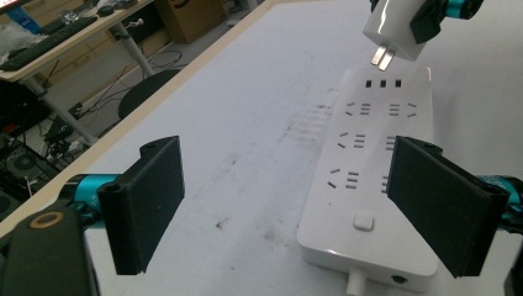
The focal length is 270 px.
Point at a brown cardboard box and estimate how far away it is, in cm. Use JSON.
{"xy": [191, 16], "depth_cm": 244.6}
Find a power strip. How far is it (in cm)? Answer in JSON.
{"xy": [360, 239], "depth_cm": 17.5}
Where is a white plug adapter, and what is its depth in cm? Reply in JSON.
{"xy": [387, 30], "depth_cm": 17.7}
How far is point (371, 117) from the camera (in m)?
0.248
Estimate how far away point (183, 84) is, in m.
0.466
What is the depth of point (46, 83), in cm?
142.0
